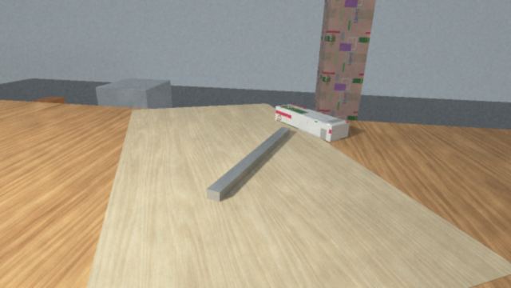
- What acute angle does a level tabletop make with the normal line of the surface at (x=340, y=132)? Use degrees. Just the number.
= 0
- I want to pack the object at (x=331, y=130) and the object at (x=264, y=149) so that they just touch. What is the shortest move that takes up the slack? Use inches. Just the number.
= 1
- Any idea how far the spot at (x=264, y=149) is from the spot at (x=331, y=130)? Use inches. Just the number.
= 4
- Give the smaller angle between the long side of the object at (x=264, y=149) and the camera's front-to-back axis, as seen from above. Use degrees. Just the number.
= 23
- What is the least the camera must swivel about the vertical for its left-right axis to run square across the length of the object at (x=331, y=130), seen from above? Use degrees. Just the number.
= 34
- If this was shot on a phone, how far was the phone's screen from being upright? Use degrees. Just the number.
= 21
